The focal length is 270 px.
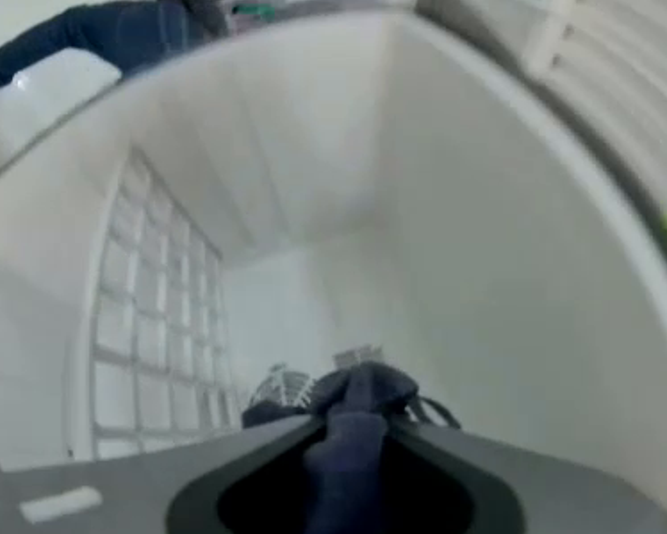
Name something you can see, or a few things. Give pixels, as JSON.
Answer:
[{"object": "wire shelf", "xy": [148, 324]}, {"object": "cloth", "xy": [327, 515]}]

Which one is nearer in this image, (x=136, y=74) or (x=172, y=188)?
(x=136, y=74)

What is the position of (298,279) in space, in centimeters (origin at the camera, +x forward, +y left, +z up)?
(28.3, 3.7, -1.3)

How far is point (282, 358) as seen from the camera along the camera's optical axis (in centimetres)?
24.5

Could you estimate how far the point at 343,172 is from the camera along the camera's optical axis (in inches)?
9.38

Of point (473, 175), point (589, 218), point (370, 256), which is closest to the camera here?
point (589, 218)

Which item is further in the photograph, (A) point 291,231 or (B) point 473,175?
(A) point 291,231

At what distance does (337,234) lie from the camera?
297 mm

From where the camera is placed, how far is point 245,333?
0.867 feet

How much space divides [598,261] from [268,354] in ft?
0.830

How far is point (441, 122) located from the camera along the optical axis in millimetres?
131

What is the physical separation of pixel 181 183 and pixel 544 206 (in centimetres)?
24.1

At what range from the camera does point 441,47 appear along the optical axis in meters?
0.110

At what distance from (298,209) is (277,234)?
4.0 cm

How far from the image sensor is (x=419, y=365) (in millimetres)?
223

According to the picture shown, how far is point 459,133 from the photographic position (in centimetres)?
11.9

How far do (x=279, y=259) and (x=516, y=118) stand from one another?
0.835 feet

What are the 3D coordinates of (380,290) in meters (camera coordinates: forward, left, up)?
(0.262, -0.047, -0.023)
